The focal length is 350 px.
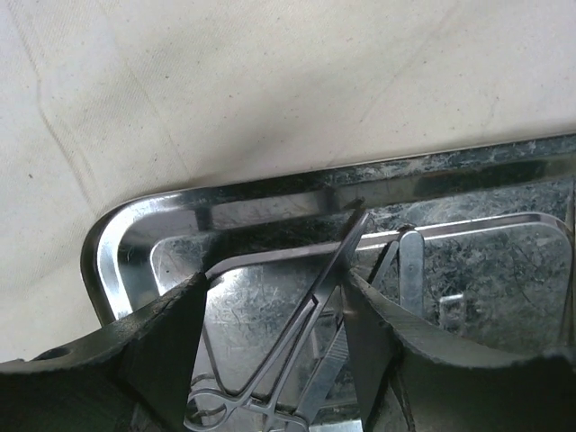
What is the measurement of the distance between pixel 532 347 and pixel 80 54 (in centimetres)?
23.1

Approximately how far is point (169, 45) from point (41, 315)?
130 mm

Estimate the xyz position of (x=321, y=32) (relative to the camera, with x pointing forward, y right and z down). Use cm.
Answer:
(11.8, 0.9, -6.3)

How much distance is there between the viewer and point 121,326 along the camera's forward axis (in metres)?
0.090

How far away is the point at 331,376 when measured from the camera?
0.172 metres

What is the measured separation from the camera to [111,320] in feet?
0.488

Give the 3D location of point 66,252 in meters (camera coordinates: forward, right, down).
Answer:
(0.144, -0.095, 0.014)

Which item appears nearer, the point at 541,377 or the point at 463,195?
the point at 541,377

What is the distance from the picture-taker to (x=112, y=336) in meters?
0.083

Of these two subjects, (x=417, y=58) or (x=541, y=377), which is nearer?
(x=541, y=377)

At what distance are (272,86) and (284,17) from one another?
0.022 meters

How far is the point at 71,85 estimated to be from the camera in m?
0.121

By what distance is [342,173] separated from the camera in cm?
13.4

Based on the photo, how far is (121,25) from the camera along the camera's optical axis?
115 mm

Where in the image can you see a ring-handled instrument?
[301, 328]

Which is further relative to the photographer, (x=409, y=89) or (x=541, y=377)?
(x=409, y=89)

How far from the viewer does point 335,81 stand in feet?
0.407

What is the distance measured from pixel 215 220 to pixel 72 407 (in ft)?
0.297
